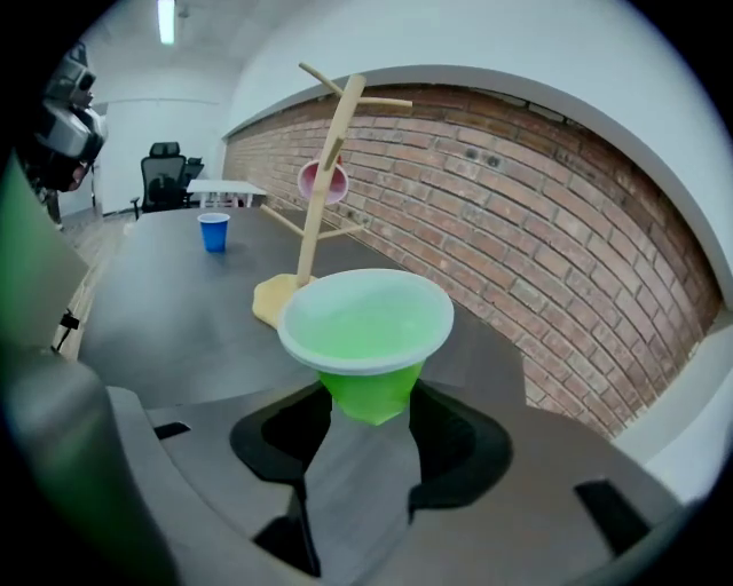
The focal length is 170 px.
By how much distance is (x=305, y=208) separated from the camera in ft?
3.095

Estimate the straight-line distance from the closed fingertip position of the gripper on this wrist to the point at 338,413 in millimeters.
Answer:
109

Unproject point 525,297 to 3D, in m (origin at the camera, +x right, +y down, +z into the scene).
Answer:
(0.462, 0.004, 0.417)

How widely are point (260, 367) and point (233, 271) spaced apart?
0.235m

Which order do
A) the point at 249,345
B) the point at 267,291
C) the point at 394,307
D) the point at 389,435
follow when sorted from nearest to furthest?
the point at 394,307 < the point at 389,435 < the point at 249,345 < the point at 267,291

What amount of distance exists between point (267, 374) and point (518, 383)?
50.0cm

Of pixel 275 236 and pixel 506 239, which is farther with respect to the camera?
pixel 275 236

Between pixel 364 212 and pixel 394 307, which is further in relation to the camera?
pixel 364 212

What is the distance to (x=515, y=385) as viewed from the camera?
0.302m

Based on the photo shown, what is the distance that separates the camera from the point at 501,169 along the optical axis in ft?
1.220

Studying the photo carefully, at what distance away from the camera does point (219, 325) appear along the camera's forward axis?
20.1cm

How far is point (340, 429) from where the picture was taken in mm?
159

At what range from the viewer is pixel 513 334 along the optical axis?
45.5cm

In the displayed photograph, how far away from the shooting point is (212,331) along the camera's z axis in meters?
0.190

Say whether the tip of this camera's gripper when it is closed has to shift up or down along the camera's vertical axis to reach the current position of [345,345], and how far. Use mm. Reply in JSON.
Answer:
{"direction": "up", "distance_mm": 24}

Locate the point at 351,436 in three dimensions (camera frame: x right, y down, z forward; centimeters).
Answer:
(-2.1, 15.3, 15.6)

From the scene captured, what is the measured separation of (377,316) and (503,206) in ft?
1.837

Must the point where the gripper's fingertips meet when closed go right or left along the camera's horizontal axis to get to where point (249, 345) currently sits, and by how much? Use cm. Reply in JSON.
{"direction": "left", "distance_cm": 15.5}

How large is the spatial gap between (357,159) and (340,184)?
595 millimetres

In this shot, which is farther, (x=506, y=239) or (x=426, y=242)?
(x=426, y=242)

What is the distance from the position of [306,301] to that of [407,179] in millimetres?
655

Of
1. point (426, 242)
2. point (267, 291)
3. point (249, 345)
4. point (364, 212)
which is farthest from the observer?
point (364, 212)

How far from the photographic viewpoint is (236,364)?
0.566 feet

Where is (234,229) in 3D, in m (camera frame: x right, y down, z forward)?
(-0.443, -0.215, 0.459)

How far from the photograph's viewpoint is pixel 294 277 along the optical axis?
0.340m

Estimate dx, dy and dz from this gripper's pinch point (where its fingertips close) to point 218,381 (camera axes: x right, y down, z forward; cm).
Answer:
(-16.6, 4.5, 4.0)

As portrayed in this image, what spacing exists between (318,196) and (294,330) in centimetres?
19.6
